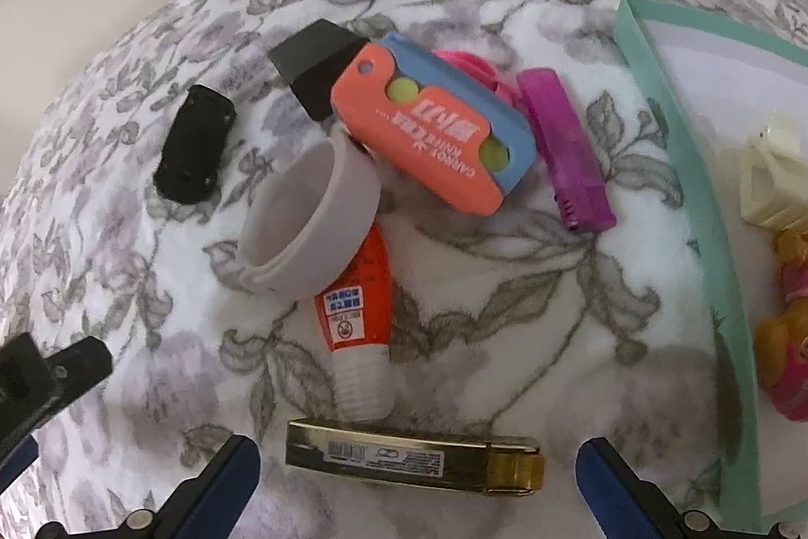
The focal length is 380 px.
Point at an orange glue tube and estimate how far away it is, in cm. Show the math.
Position in the image: (354, 307)
Endpoints: (322, 330), (391, 317)
Span in pixels = √((391 - 322)² + (330 - 317)²) = 70 px
True span ≈ 2.3 cm
Depth = focal length · true span / span in pixels = 380 · 2.3 / 70 = 12.5 cm
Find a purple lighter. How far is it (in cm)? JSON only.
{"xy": [561, 139], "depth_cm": 12.7}
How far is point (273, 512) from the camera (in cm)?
13.3
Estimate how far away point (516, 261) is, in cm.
13.2
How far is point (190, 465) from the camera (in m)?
0.145
